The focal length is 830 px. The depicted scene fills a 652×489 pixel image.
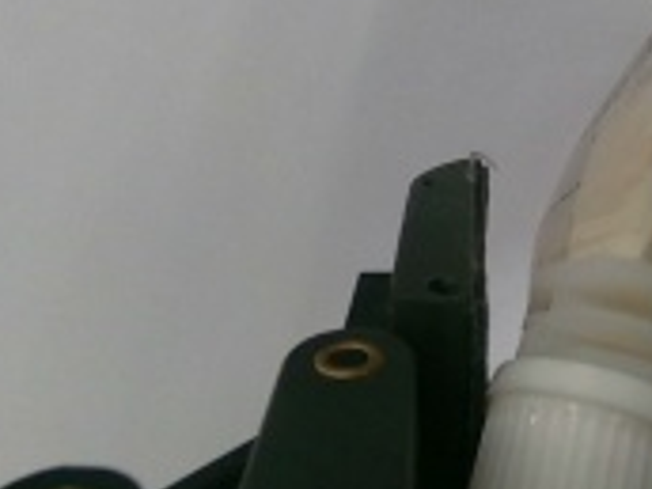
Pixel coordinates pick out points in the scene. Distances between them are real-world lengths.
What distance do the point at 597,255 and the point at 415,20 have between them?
17.4 cm

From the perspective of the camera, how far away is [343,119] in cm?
24.5

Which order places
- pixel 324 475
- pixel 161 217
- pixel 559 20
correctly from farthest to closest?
1. pixel 161 217
2. pixel 559 20
3. pixel 324 475

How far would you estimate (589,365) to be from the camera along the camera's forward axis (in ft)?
0.240

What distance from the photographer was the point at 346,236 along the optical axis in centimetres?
23.5

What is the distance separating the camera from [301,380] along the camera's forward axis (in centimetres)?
7.4

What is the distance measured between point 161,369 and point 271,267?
4.2cm

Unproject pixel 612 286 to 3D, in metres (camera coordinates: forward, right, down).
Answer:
(0.080, 0.029, 0.004)

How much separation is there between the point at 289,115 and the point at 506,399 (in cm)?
18.6

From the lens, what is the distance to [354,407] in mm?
69

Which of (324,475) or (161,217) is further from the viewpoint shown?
(161,217)

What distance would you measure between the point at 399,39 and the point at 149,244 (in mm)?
97

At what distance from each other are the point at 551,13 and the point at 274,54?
3.42 inches

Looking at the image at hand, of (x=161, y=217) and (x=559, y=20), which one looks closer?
(x=559, y=20)

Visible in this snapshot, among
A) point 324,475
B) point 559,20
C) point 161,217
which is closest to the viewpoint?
point 324,475

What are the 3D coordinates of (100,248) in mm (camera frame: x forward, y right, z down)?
(266, -66, 1)

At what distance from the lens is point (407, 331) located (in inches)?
3.18

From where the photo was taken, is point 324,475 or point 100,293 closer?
point 324,475

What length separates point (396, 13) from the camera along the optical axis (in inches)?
9.74

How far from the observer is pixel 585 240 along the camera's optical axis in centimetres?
8.7

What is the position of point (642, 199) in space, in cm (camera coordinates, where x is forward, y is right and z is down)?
(8.8, 3.5, -0.5)

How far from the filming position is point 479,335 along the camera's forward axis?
8.2 centimetres

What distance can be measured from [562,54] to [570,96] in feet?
0.044
